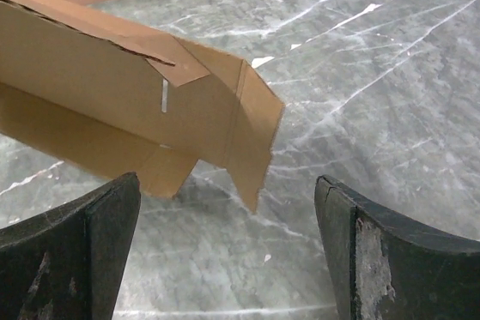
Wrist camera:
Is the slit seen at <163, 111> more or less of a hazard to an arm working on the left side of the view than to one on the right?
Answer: more
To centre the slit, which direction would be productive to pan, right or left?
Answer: left
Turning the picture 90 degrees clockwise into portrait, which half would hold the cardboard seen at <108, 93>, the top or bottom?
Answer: top
